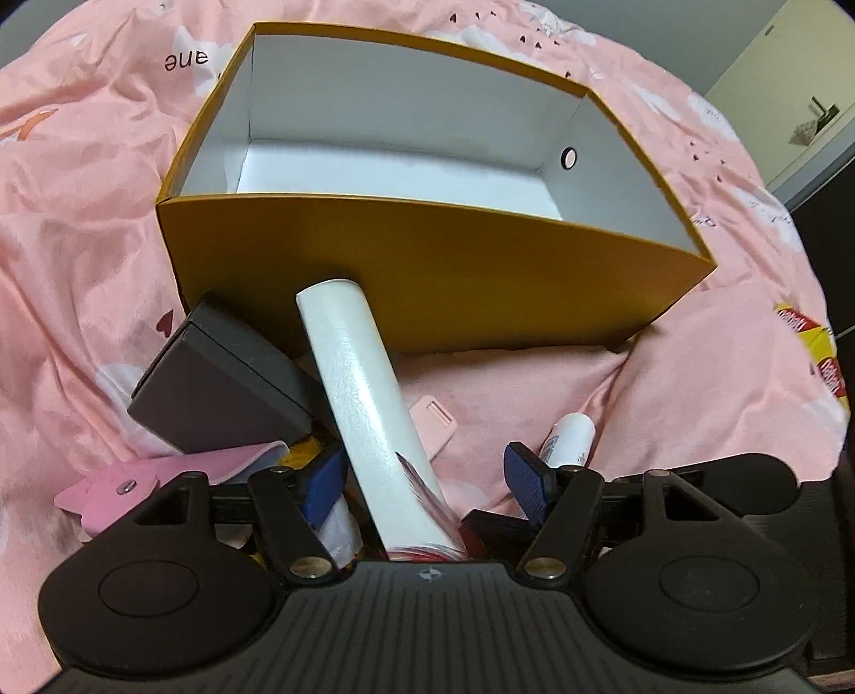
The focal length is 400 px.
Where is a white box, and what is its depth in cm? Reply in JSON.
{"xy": [369, 406], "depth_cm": 13.9}
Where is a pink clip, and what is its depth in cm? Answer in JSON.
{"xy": [436, 422], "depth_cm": 22.4}
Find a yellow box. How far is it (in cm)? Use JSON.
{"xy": [428, 267], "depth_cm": 17.5}
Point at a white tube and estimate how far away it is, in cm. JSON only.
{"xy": [569, 438], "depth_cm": 22.5}
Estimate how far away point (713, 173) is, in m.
0.542
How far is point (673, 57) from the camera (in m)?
1.479
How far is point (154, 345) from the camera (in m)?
0.173
